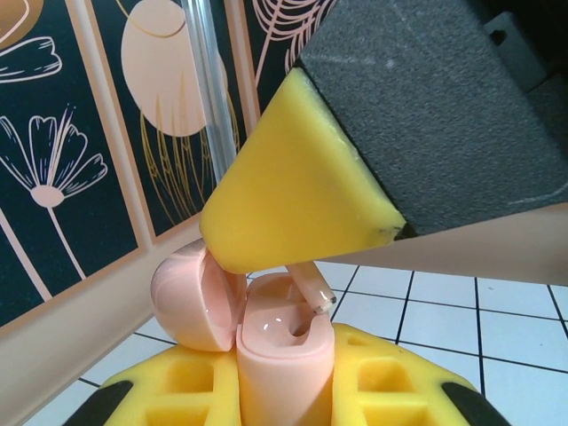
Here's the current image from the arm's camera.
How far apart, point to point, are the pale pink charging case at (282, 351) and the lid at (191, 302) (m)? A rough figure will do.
about 0.02 m
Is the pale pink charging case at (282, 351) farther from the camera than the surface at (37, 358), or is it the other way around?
the surface at (37, 358)
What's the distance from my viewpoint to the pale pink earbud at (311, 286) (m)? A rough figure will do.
about 0.08 m
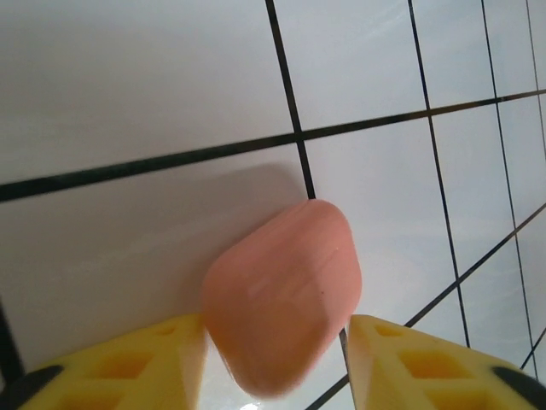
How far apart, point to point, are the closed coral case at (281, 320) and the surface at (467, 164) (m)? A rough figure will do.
about 0.18 m
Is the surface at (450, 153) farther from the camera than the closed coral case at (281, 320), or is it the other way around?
the surface at (450, 153)
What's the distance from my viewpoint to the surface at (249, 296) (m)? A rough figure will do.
about 0.09 m
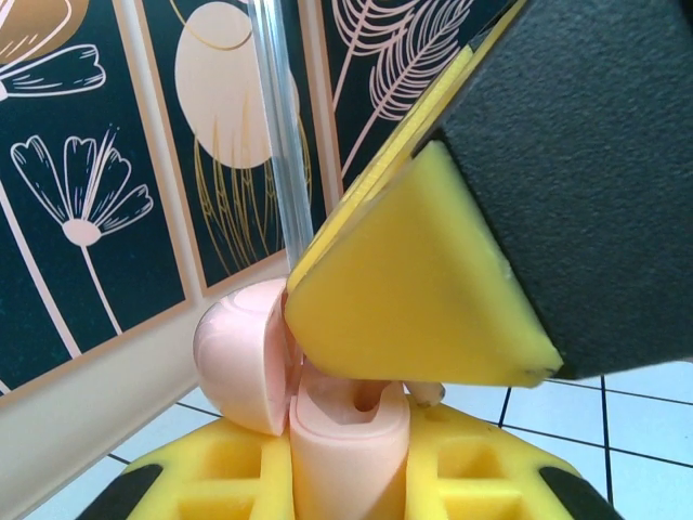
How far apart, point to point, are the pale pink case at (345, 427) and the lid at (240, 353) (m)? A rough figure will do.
about 0.02 m
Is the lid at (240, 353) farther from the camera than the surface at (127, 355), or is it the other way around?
the surface at (127, 355)
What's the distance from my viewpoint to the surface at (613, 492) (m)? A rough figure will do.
about 0.37 m
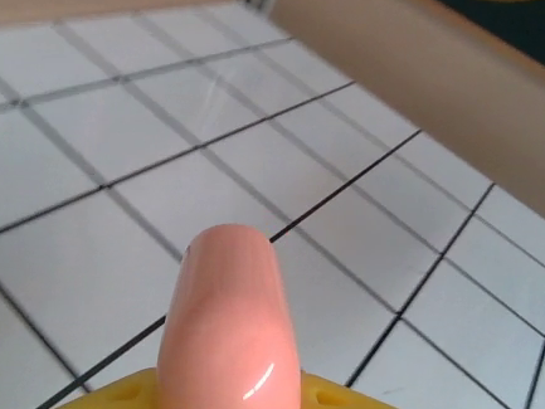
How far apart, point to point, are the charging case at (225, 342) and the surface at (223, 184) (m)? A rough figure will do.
about 0.32 m
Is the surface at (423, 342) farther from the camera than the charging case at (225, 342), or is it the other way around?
the surface at (423, 342)
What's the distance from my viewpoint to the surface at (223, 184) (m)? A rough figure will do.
about 0.38 m
